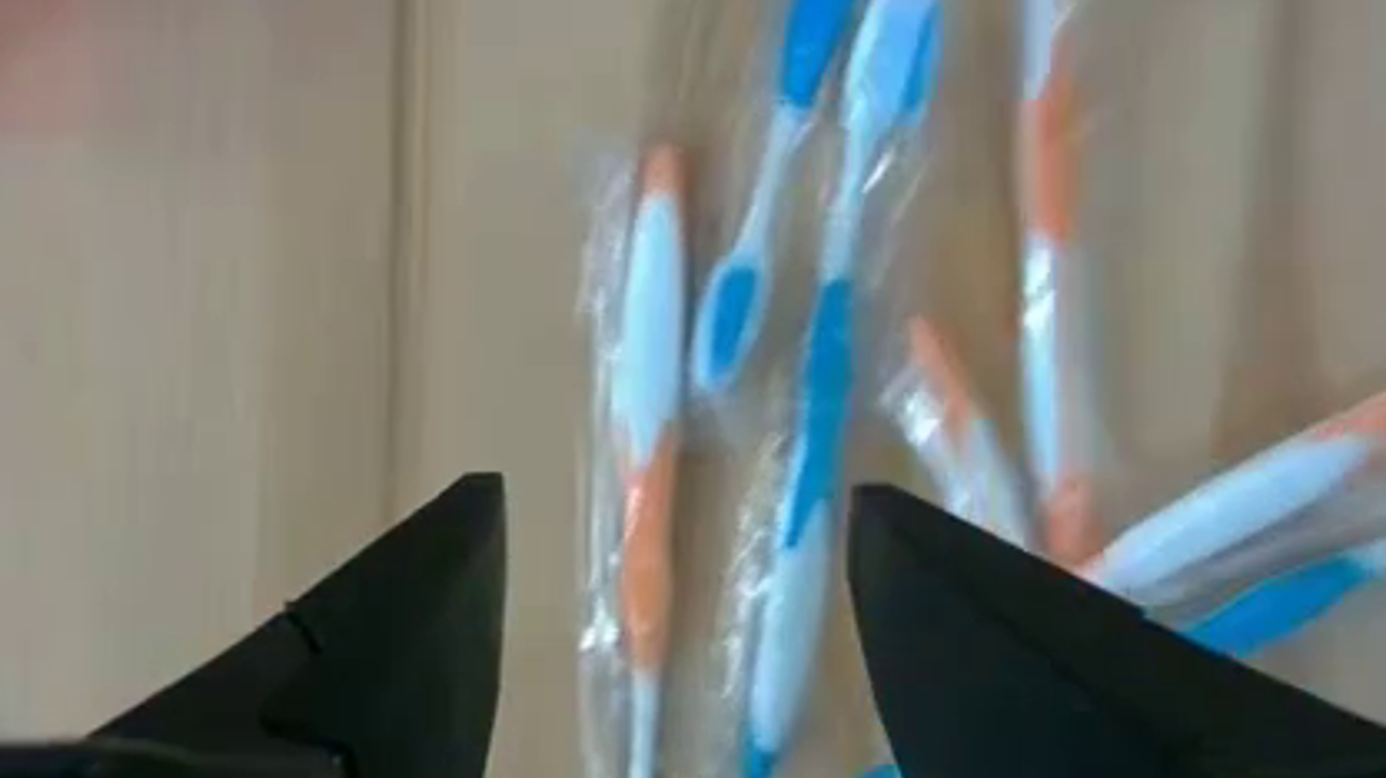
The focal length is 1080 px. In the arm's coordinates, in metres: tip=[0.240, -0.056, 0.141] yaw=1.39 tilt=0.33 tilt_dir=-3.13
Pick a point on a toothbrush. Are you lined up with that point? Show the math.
Toothbrush: at (892, 64)
Spot straight below the gripper: (667, 406)
Error right in the picture ≈ 0.048 m
Error up in the picture ≈ 0.073 m
Picture right, in the arm's axes = (cos(yaw), sin(yaw)) = (cos(1.39), sin(1.39)) = (0.180, 0.984)
Picture up, in the arm's axes = (-sin(yaw), cos(yaw)) = (-0.984, 0.180)
Move = error right × picture right + error up × picture up = 0.048 × (0.180, 0.984) + 0.073 × (-0.984, 0.180) = (-0.063, 0.060) m
Target = tip + move = (0.240, -0.056) + (-0.063, 0.060) = (0.177, 0.004) m
Distance to move = √((-0.063)² + 0.060²) = 0.087 m
Lined up (within 0.02 m)? 0.087 ≥ 0.02, so no
